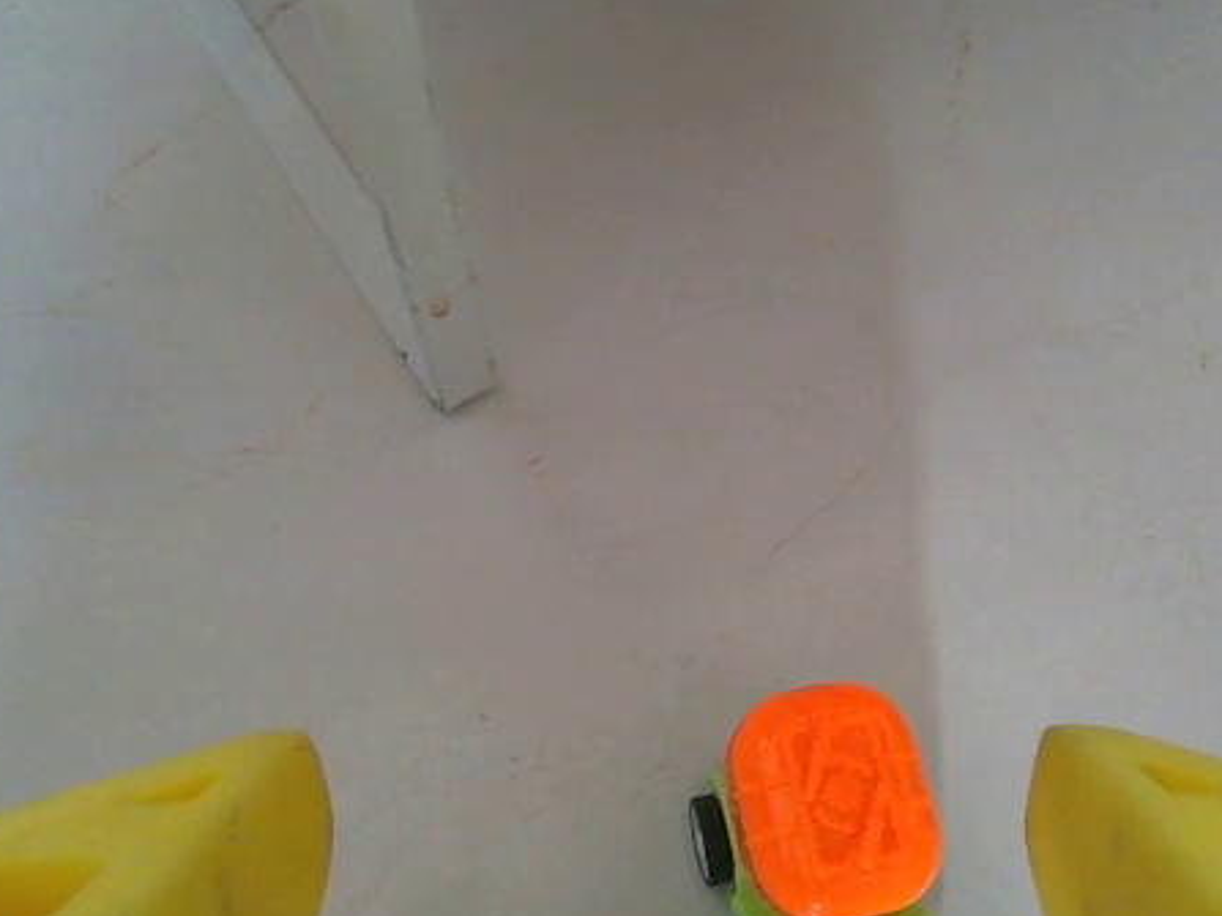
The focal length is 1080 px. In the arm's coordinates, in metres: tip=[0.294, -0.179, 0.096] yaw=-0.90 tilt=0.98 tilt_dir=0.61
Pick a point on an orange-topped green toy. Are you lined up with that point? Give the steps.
Orange-topped green toy: pixel (818, 835)
Where the gripper would land, going straight down: (636, 880)
Gap right in the image ≈ 0.021 m
Gap up in the image ≈ 0.002 m
Image right, in the arm's axes = (cos(yaw), sin(yaw)) = (cos(-0.90), sin(-0.90)) = (0.622, -0.783)
Image up, in the arm's axes = (-sin(yaw), cos(yaw)) = (0.783, 0.622)
Move = gap right · image right + gap up · image up = 0.021 · (0.622, -0.783) + 0.002 · (0.783, 0.622) = (0.015, -0.015) m
New position = tip + move = (0.294, -0.179) + (0.015, -0.015) = (0.309, -0.194) m
Distance to move = √(0.015² + (-0.015)²) = 0.021 m
Lined up (within 0.02 m)? 0.021 ≥ 0.02, so no
